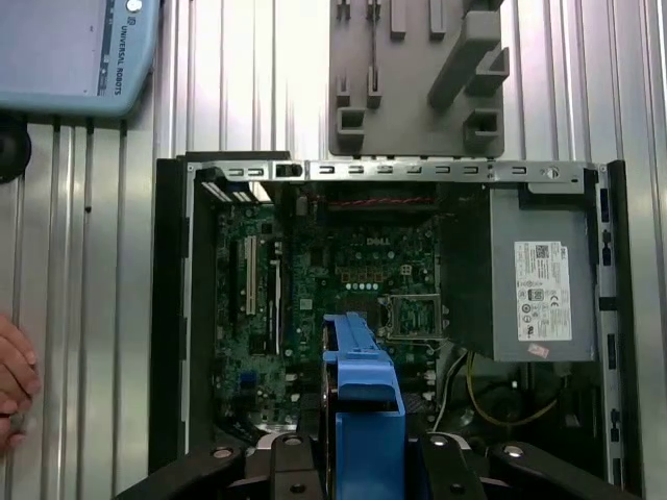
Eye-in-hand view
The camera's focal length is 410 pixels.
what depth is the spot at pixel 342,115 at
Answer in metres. 0.452 metres
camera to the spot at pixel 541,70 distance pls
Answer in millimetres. 501 millimetres
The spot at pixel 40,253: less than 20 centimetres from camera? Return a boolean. False
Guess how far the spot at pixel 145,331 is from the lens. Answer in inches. 18.7 inches
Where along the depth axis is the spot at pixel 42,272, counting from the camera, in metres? 0.479 metres
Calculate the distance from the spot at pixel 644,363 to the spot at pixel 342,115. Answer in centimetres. 44.9 centimetres
